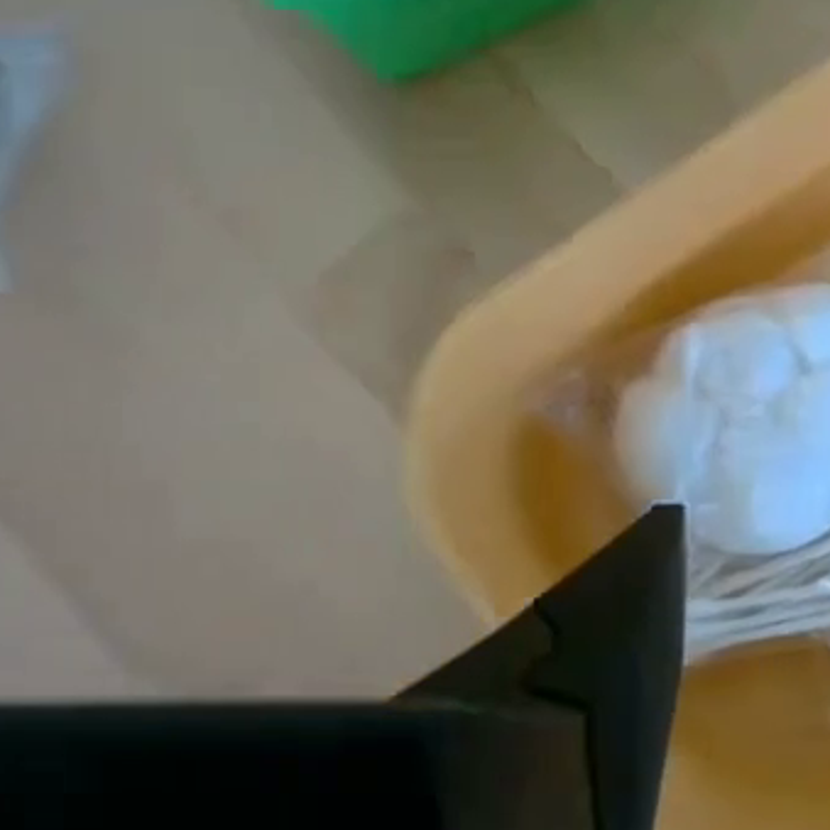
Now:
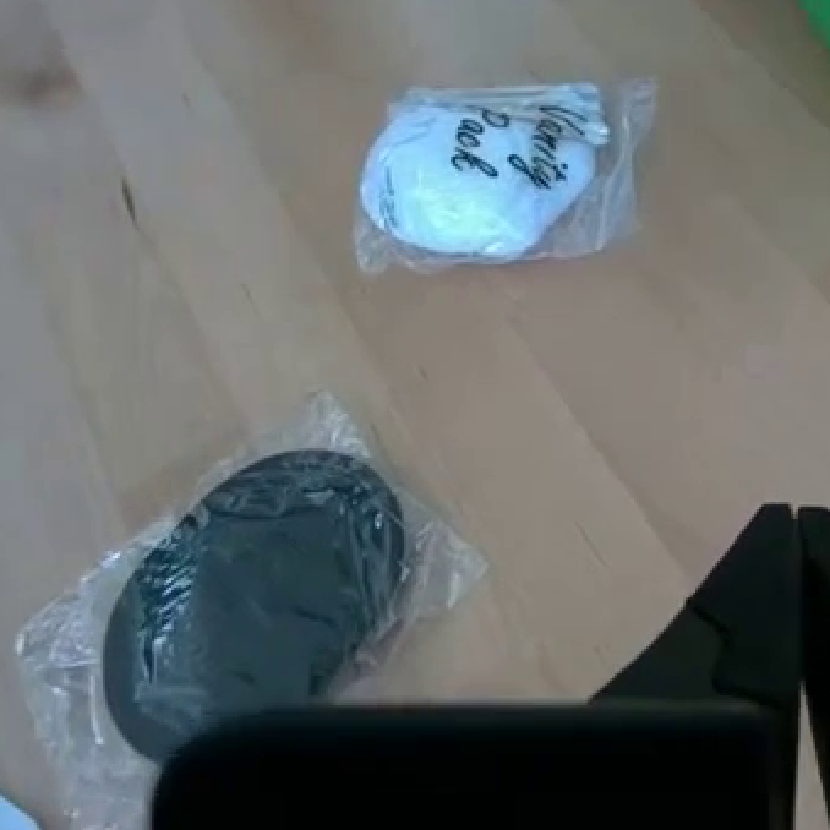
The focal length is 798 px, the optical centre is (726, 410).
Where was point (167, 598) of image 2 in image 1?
out of view
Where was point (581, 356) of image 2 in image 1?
out of view
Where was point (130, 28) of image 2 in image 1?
out of view
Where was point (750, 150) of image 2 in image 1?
[213, 122]
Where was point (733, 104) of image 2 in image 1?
[189, 51]
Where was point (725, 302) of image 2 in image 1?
[185, 340]
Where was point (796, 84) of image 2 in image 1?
[275, 20]
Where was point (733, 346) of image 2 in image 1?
[196, 399]
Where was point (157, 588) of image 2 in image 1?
out of view
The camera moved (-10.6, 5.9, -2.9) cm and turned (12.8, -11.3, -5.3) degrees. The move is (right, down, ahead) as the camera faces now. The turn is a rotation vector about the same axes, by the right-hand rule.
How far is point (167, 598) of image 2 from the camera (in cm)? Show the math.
Same point in image 1: out of view, so can't triangulate
Depth ≈ 23.8 cm
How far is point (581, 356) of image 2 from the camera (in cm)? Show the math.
Same point in image 1: out of view, so can't triangulate
Depth ≈ 27.3 cm
